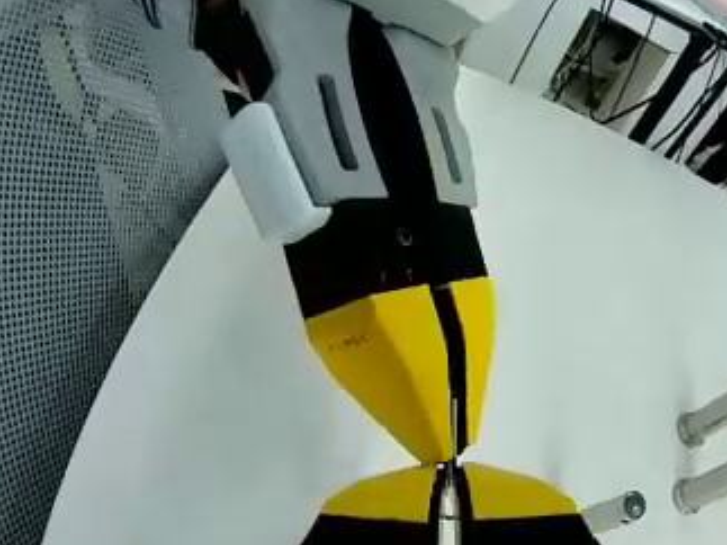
Q1. how far between pixel (x=325, y=147) and pixel (x=689, y=183)
(in cm) Answer in JSON.
A1. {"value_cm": 53.5}

Q2. depth from camera for pixel (x=205, y=444)
(in cm) Answer in JSON.
A2. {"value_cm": 19.1}

Q3. How far does the camera sit from pixel (x=689, y=183) in cm? Answer in JSON.
A3. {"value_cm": 46.0}

Q4. Which one is less deep in the scene, pixel (x=325, y=147) or pixel (x=415, y=242)? Answer in JSON.
A4. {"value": "pixel (x=325, y=147)"}

Q5. Compute the depth of pixel (x=467, y=84) in camera coordinates. (in cm) Answer in JSON.
A5. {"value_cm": 44.1}

Q6. How far off is pixel (x=604, y=75) from whoever took this picture in cm? Answer in JSON.
A6. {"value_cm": 202.1}

Q7. What's the distance to pixel (x=66, y=161) from the camera position in cm? Answer in JSON.
A7. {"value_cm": 19.4}

